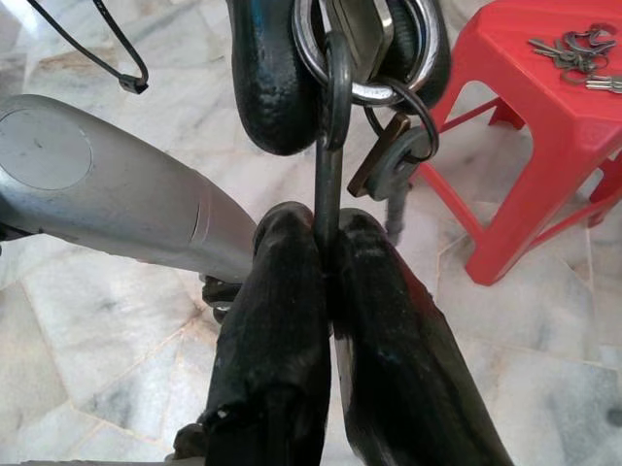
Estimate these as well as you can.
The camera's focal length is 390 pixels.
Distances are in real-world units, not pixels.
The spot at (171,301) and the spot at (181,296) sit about 2.4 centimetres from each other.
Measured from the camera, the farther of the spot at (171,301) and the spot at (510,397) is the spot at (171,301).
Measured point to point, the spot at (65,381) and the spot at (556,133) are 104.2 centimetres apart.
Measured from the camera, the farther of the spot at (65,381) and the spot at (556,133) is the spot at (65,381).
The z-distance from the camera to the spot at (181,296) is 90.9 centimetres.
